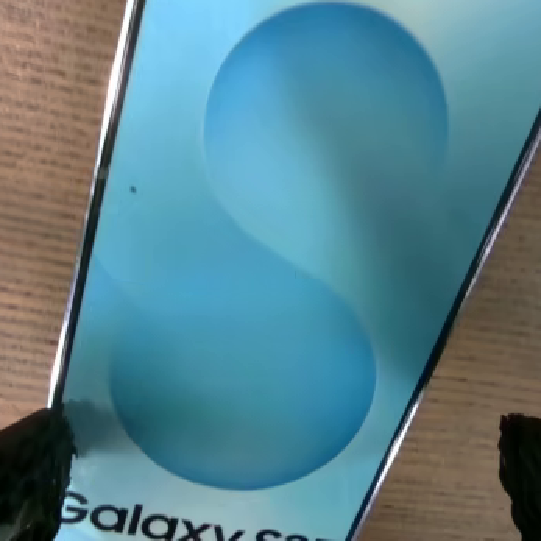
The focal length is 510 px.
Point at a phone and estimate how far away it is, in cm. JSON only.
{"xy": [328, 111], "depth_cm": 8.4}
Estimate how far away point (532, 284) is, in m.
0.108
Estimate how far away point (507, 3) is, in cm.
8.1
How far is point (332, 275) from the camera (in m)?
0.094
